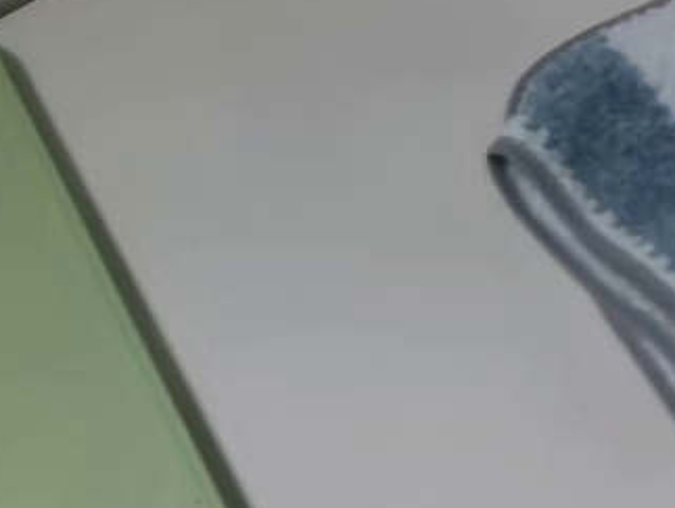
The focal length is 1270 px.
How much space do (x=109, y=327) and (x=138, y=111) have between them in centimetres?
11.4

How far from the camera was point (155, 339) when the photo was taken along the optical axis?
51.2cm

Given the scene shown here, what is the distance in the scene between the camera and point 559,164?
45.7 cm

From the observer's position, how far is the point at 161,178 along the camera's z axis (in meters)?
0.556

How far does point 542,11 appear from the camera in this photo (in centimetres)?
55.1

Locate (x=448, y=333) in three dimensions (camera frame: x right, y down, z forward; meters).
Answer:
(0.042, 0.030, 0.479)

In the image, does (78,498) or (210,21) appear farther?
(210,21)

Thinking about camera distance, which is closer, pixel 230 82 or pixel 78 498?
pixel 78 498

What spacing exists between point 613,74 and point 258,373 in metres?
0.175

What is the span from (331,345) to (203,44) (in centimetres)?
17.9

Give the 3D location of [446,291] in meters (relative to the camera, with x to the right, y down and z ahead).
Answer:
(0.042, 0.014, 0.489)

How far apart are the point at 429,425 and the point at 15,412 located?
16.5 centimetres

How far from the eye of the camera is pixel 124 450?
19.06 inches

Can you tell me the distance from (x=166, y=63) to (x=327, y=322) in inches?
6.64

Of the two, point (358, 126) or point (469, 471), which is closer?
point (469, 471)

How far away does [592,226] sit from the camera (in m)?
0.447

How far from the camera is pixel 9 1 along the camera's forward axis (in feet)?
2.100

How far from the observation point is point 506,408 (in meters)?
0.458

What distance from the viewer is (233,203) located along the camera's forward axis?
538mm

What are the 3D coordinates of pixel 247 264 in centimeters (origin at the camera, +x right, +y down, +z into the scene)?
(-3.7, 0.4, 52.0)

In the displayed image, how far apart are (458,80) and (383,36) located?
46 millimetres
